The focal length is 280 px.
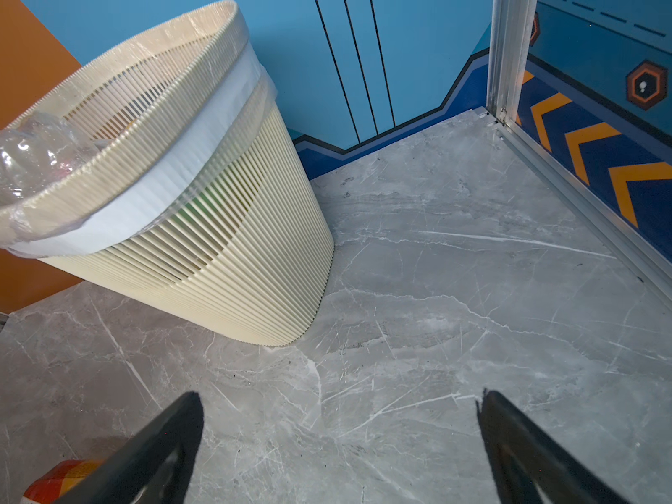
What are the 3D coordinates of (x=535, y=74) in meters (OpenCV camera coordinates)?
(0.314, -0.261, 0.432)

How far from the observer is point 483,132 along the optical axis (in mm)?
471

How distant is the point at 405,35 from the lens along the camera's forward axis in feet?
1.396

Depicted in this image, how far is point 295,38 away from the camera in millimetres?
403

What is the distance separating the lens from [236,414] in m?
0.369

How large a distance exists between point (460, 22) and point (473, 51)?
0.179 ft

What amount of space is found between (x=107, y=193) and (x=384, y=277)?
0.315 meters

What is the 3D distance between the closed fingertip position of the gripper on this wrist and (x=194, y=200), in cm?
16.7

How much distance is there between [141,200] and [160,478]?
0.476ft

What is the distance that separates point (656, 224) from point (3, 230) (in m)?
0.594

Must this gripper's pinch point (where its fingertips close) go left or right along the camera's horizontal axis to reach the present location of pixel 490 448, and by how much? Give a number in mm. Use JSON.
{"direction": "right", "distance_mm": 48}

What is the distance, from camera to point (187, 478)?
89 mm

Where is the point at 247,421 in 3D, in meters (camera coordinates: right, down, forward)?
(-0.110, 0.198, 0.360)

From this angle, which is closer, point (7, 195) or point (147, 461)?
point (147, 461)

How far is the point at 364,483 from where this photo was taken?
288 mm

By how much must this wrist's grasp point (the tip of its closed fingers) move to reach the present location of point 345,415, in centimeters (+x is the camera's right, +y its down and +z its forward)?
(1.1, 12.5, 22.9)

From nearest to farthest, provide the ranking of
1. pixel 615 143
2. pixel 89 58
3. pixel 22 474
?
pixel 615 143 → pixel 89 58 → pixel 22 474

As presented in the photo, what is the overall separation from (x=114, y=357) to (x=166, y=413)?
540 millimetres

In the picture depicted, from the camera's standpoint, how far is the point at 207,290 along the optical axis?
25.0 cm

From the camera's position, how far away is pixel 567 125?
1.342ft

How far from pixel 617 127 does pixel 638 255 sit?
0.147 metres

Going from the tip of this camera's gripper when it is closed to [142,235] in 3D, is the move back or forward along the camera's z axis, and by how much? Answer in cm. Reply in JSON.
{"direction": "forward", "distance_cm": 9.2}

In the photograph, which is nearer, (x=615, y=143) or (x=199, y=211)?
(x=199, y=211)

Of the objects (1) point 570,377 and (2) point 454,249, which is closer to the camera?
(1) point 570,377

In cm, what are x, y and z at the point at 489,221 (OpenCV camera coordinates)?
(21.2, -3.9, 38.5)

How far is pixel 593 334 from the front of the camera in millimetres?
284

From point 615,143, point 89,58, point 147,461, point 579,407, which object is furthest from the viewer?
point 89,58
